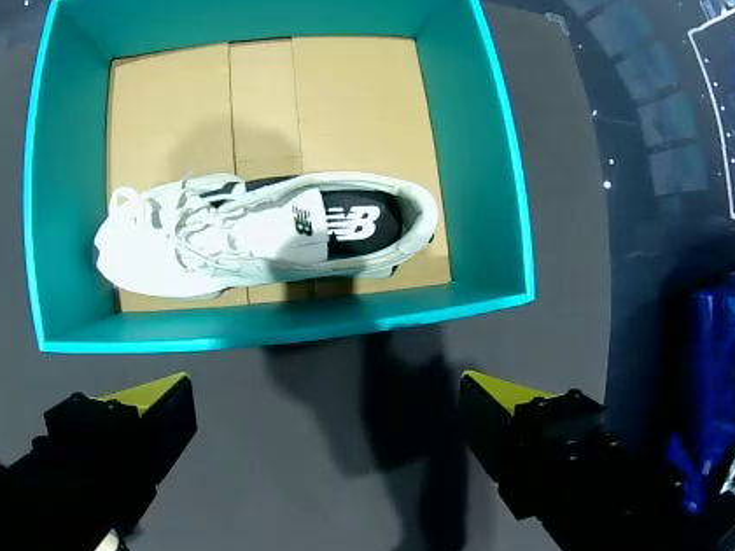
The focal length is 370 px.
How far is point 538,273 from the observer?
16.78 inches

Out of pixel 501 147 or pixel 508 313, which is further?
pixel 508 313

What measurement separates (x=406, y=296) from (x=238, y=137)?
8.82 inches

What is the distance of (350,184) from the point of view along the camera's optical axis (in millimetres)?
276

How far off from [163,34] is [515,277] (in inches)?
15.78

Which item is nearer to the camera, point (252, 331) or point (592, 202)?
point (252, 331)

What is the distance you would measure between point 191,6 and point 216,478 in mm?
493

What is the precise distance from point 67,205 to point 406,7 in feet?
1.216

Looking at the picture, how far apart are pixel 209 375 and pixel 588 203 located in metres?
0.519

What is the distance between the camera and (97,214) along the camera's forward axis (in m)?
0.287

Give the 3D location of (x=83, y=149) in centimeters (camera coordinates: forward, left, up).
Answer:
(25.5, 26.1, 11.4)

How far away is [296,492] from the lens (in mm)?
375

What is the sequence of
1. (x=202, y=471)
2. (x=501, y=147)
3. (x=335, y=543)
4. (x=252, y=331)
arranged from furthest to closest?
(x=335, y=543)
(x=202, y=471)
(x=501, y=147)
(x=252, y=331)

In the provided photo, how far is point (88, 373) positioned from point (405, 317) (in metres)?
0.347

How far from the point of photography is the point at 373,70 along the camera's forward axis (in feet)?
1.182

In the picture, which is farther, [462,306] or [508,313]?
[508,313]

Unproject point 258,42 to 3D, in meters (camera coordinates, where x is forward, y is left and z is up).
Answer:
(0.329, 0.112, 0.250)

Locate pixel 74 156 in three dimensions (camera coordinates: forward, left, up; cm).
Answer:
(23.9, 25.6, 10.2)

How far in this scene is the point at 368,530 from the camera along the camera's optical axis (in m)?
0.398

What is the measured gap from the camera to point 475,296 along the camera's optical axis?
28.1 centimetres

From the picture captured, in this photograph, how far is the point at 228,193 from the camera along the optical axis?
26.6cm

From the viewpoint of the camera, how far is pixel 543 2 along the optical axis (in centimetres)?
42.0

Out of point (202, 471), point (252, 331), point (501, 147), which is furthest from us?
point (202, 471)
